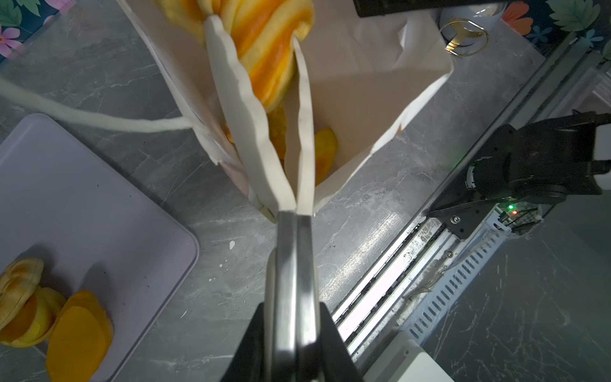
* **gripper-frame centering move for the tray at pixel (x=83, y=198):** left by 350 millimeters / down by 80 millimeters
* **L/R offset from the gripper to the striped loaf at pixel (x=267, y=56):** left by 11 millimeters
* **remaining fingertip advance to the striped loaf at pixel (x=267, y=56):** 63 millimeters
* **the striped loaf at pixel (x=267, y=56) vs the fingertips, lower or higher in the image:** higher
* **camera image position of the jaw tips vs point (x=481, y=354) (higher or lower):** higher
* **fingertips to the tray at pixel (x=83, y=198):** 444 millimeters
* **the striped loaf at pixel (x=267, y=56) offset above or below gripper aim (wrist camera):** up by 97 millimeters
